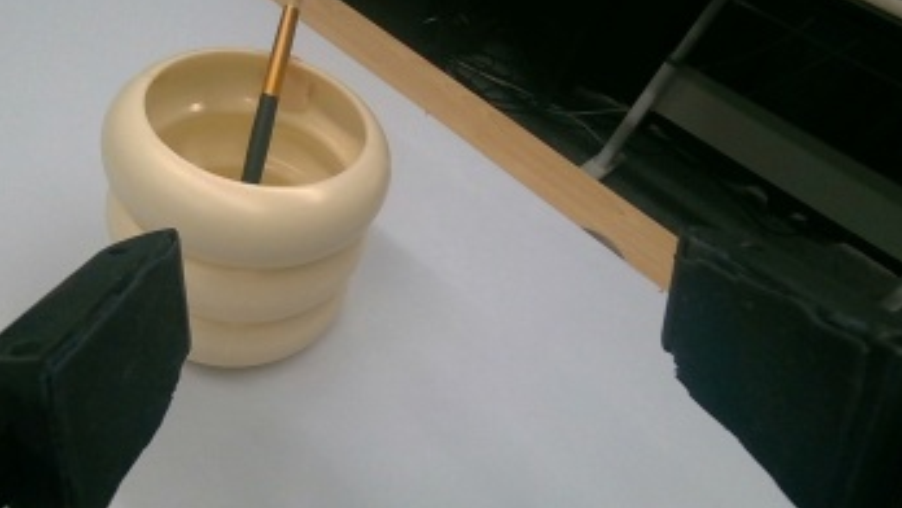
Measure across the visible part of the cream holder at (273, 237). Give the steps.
Real span ≈ 12.1 cm
Opposite edges: (168, 61), (334, 315)
Span in pixels = √((334 − 168)² + (315 − 61)²) = 303 px
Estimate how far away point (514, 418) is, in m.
0.262
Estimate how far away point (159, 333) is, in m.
0.084
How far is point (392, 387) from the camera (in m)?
0.255
